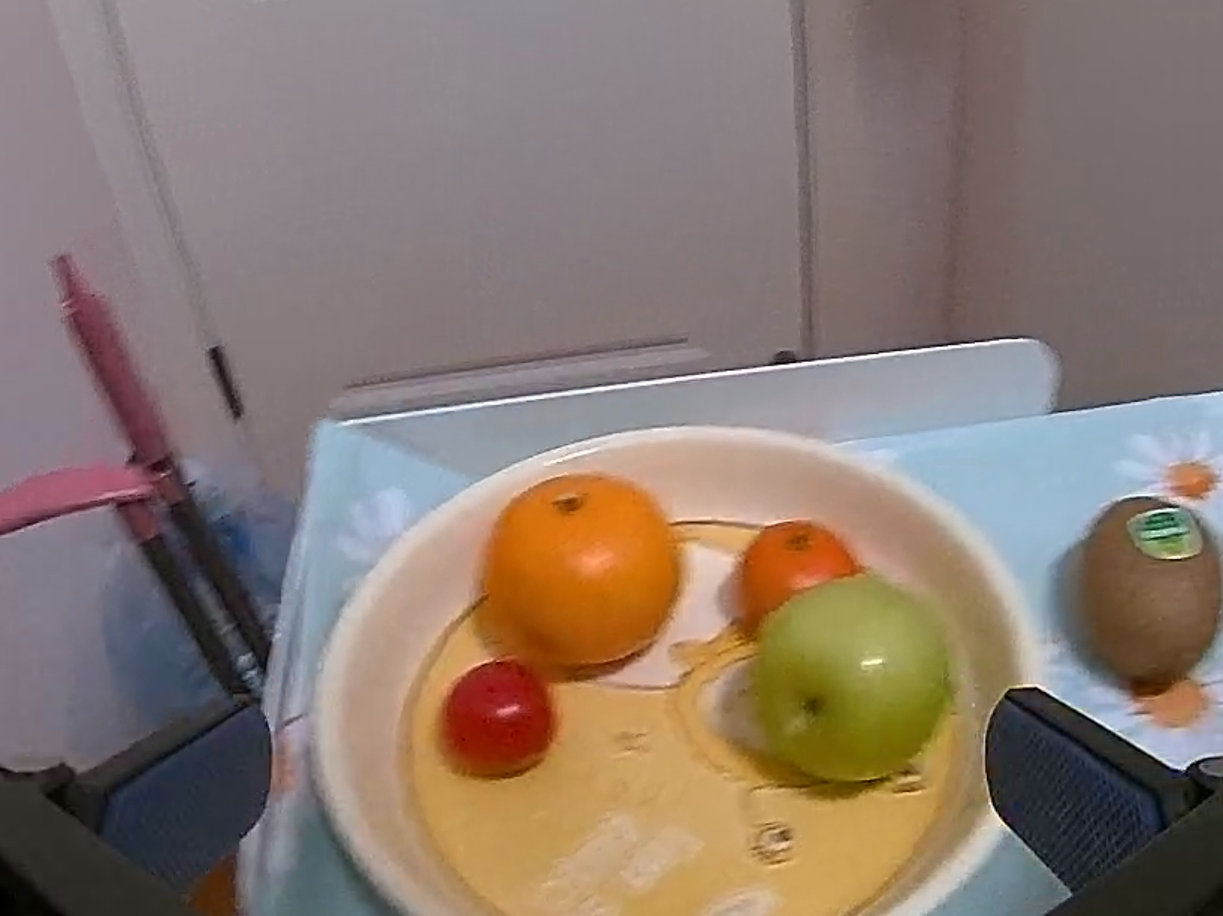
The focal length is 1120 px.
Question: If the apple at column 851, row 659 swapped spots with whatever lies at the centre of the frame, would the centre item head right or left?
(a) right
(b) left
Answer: a

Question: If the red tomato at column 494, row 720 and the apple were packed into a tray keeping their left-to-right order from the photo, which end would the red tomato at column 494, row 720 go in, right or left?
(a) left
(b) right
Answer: a

